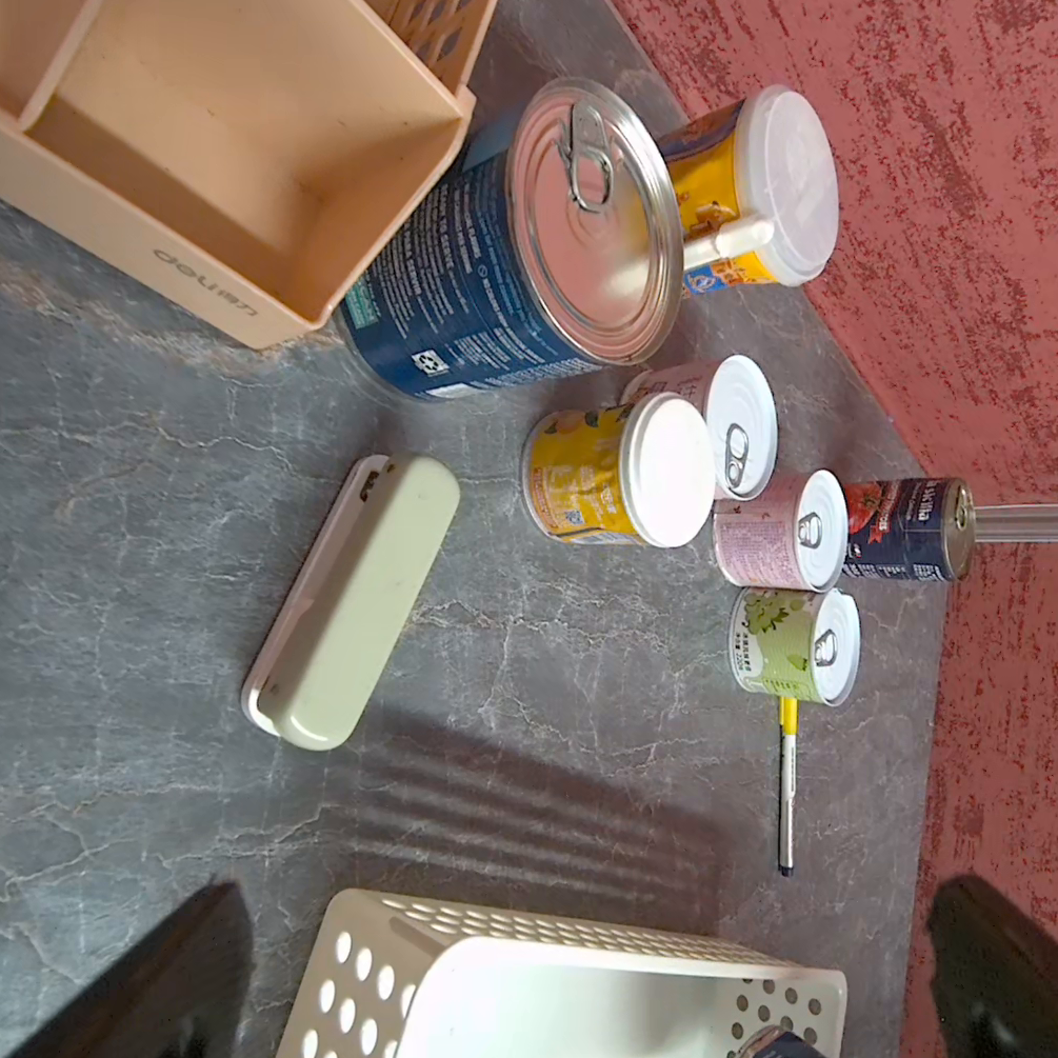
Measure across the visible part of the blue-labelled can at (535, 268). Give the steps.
Physical size ≈ 8.5 cm
Endpoints: (438, 183), (642, 362)
Apparent size = √((642 - 438)² + (362 - 183)²) = 271 px
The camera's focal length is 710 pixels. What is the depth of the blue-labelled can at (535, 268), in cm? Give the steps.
Distance from the camera = focal length × physical size / apparent size = 710 × 8.5 / 271 = 22.3 cm
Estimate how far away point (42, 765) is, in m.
0.21
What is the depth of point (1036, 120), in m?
0.44
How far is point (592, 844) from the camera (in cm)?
38.8
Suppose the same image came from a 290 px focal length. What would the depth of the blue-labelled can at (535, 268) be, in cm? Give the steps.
Distance from the camera = focal length × physical size / apparent size = 290 × 8.5 / 271 = 9.1 cm
